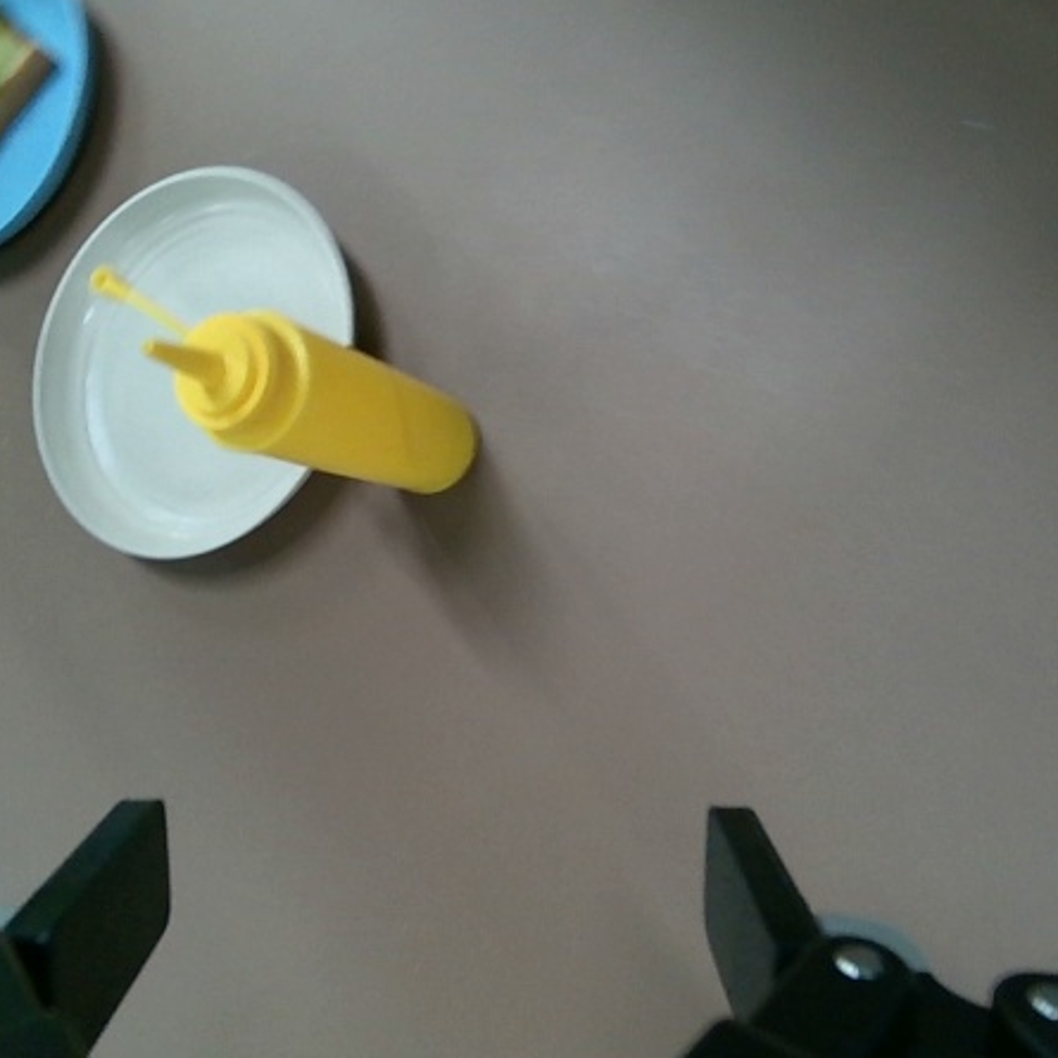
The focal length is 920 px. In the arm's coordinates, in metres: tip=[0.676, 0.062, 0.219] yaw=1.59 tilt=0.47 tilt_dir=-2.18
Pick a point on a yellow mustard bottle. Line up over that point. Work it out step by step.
Yellow mustard bottle: at (269, 386)
Spot straight below the gripper: (684, 716)
Error right in the image ≈ -0.095 m
Error up in the image ≈ 0.110 m
Image right, in the arm's axes = (cos(yaw), sin(yaw)) = (cos(1.59), sin(1.59)) = (-0.019, 1.000)
Image up, in the arm's axes = (-sin(yaw), cos(yaw)) = (-1.000, -0.019)
Move = error right × image right + error up × image up = -0.095 × (-0.019, 1.000) + 0.110 × (-1.000, -0.019) = (-0.108, -0.097) m
New position = tip + move = (0.676, 0.062) + (-0.108, -0.097) = (0.568, -0.035) m
Length of the move = √((-0.108)² + (-0.097)²) = 0.145 m
Lined up to begin with (within 0.02 m)? 0.145 ≥ 0.02, so no
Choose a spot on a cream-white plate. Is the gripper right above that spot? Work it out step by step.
Cream-white plate: at (217, 238)
Spot straight below the gripper: (684, 716)
Error right in the image ≈ -0.230 m
Error up in the image ≈ 0.238 m
Image right, in the arm's axes = (cos(yaw), sin(yaw)) = (cos(1.59), sin(1.59)) = (-0.019, 1.000)
Image up, in the arm's axes = (-sin(yaw), cos(yaw)) = (-1.000, -0.019)
Move = error right × image right + error up × image up = -0.230 × (-0.019, 1.000) + 0.238 × (-1.000, -0.019) = (-0.234, -0.235) m
New position = tip + move = (0.676, 0.062) + (-0.234, -0.235) = (0.442, -0.173) m
Length of the move = √((-0.234)² + (-0.235)²) = 0.332 m
Lined up (within 0.02 m)? 0.332 ≥ 0.02, so no
